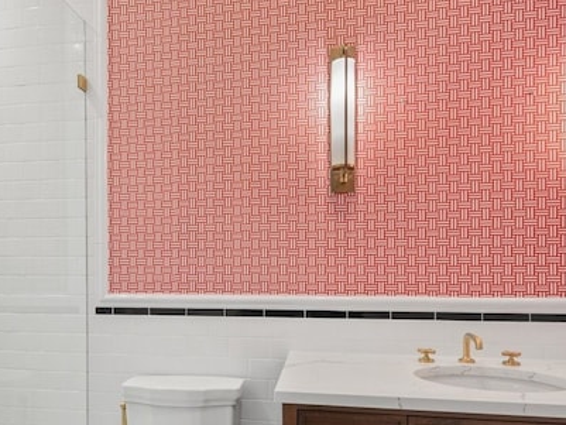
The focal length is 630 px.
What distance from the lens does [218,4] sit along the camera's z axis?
224 cm

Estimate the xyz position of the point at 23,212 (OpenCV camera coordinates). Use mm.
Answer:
(-851, 1, 2013)

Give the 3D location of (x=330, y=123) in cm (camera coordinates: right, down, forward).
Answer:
(16, -30, 216)

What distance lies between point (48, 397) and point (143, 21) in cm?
138

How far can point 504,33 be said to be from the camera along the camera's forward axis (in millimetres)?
2121

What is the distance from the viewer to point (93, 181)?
230 centimetres

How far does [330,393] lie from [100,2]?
1.61m

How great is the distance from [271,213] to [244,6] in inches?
29.5

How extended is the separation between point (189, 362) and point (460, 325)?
923 millimetres

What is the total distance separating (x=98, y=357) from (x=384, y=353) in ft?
3.34

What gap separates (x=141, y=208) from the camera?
7.46 ft

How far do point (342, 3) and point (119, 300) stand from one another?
132 cm

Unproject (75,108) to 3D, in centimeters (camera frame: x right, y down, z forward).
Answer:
(-76, -38, 224)

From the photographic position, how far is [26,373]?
6.72ft

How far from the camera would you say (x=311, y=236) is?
86.8 inches

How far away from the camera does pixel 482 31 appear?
213cm

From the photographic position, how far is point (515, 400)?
1.59m

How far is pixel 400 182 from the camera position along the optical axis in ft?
7.11
